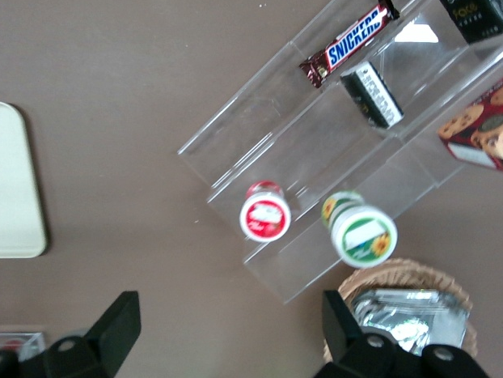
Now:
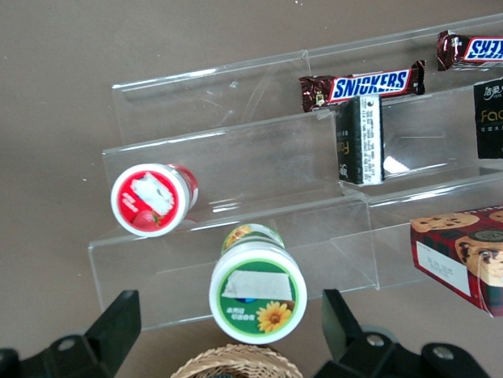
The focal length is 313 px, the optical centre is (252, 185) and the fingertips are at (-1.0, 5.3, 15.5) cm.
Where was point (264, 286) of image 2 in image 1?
[366, 233]
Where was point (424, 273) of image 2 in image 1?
[463, 161]
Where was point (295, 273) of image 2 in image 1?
[379, 215]
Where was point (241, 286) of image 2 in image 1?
[353, 240]
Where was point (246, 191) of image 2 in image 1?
[311, 172]
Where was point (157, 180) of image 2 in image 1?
[263, 205]
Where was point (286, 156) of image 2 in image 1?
[325, 132]
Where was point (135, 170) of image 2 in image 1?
[247, 206]
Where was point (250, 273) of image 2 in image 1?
[354, 230]
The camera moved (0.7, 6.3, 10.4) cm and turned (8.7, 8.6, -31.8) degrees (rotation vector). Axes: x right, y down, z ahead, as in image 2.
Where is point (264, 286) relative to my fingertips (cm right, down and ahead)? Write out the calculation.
Same point in image 1: (366, 233)
Lens distortion: small
Without the rotation = (366, 233) rotated by (-8.7, -8.6, 31.8) degrees = (266, 320)
Disparity in y = 320 - 286 = 34 px
Pixels from centre = 320 - 185 = 135 px
Depth = (focal length * move down - pixels from centre * move ahead) / disparity = (313 * 6.3 - 135 * 10.4) / 34 = (1971.9 - 1404) / 34 = 567.9 / 34 = 16.7 cm
Right of the camera = (x - centre x) * depth / focal length = (264 - 252) * 16.7 / 313 = 0.6 cm
Down from the camera = (y - centre y) * depth / focal length = (286 - 185) * 16.7 / 313 = 5.4 cm
Offset = (right, down, depth) - fingertips = (0.6, 5.4, 16.7) - (-1.0, 5.3, 15.5) = (1.6, 0.1, 1.2) cm
Between the fingers? maybe
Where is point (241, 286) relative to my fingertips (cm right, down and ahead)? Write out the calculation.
Same point in image 1: (353, 240)
Lens distortion: small
Without the rotation = (353, 240) rotated by (-8.7, -8.6, 31.8) degrees = (252, 320)
Disparity in y = 320 - 286 = 34 px
Pixels from centre = 320 - 185 = 135 px
Depth = (focal length * move down - pixels from centre * move ahead) / disparity = (313 * 6.3 - 135 * 10.4) / 34 = (1971.9 - 1404) / 34 = 567.9 / 34 = 16.7 cm
Right of the camera = (x - centre x) * depth / focal length = (241 - 252) * 16.7 / 313 = -0.6 cm
Down from the camera = (y - centre y) * depth / focal length = (286 - 185) * 16.7 / 313 = 5.4 cm
Offset = (right, down, depth) - fingertips = (-0.6, 5.4, 16.7) - (-1.0, 5.3, 15.5) = (0.4, 0.1, 1.2) cm
Between the fingers? maybe
